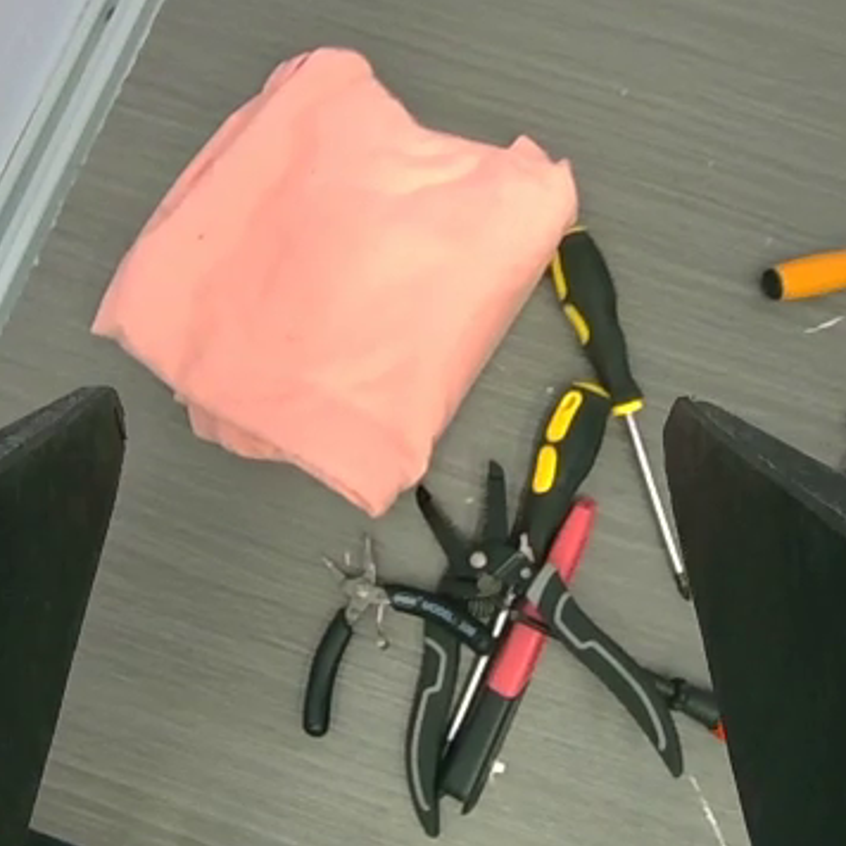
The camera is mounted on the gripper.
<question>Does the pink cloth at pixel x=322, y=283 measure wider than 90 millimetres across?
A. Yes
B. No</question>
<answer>A</answer>
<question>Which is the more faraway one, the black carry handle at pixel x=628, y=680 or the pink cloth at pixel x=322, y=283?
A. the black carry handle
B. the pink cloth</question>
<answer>B</answer>
